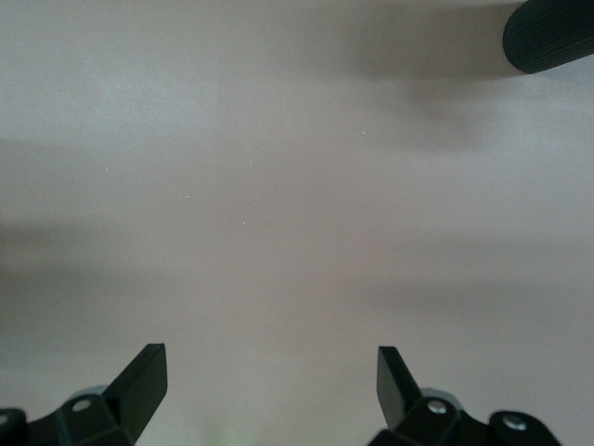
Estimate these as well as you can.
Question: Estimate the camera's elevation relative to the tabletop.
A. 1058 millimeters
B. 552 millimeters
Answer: B.

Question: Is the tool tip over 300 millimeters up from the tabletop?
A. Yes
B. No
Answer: A.

